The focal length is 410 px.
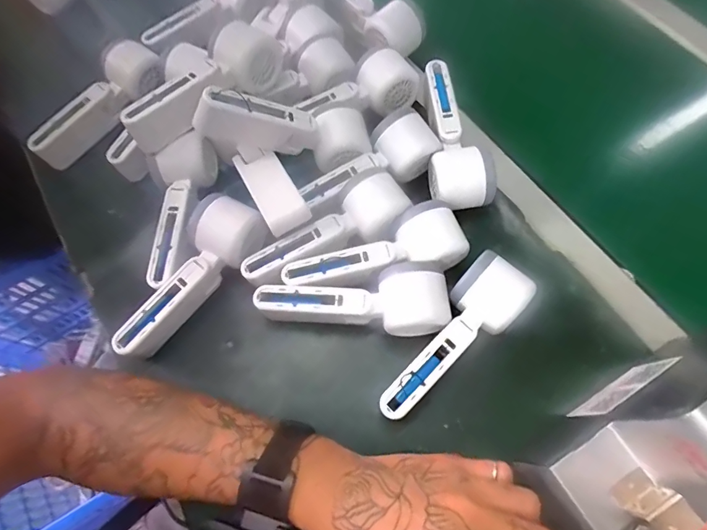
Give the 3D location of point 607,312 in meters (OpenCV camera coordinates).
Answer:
(0.233, 0.044, 0.382)

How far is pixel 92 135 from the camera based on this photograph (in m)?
0.454

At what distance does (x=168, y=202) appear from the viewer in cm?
38.8

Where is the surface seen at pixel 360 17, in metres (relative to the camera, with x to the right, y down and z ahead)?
(0.008, -0.298, 0.495)

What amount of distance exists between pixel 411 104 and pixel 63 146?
381 millimetres

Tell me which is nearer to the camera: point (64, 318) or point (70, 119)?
point (70, 119)

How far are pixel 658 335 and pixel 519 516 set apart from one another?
0.745 feet

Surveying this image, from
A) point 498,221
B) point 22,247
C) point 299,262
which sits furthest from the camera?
point 22,247

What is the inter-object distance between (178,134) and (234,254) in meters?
0.129

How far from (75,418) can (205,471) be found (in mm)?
101

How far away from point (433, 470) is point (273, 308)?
17.8cm

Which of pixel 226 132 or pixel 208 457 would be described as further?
pixel 226 132

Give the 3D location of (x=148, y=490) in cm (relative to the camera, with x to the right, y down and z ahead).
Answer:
(-14.3, 15.7, 28.6)

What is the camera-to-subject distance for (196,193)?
1.336 ft

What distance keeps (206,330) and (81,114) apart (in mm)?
271

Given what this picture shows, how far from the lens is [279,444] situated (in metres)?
0.286

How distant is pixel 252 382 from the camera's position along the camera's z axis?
383 mm

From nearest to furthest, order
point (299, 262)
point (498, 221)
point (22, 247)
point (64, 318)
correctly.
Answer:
point (299, 262) → point (498, 221) → point (22, 247) → point (64, 318)

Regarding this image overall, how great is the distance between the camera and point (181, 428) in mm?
289

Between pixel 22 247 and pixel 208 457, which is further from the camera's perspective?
pixel 22 247

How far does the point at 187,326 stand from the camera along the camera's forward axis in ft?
1.265

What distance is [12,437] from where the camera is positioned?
0.269 meters

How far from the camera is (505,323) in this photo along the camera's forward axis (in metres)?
0.349
